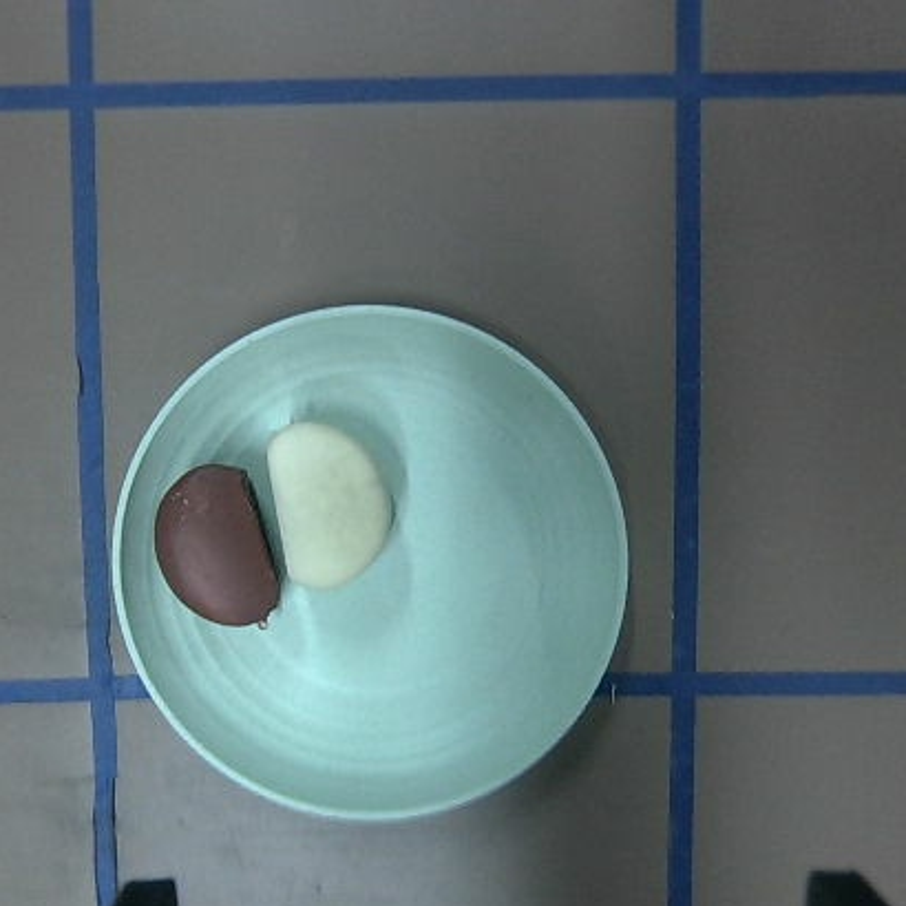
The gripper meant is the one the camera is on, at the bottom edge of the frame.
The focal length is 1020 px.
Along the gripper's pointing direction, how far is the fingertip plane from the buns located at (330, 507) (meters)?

About 0.229 m

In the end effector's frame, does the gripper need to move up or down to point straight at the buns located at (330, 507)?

Up

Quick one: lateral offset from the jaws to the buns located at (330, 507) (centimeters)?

4.1 cm left

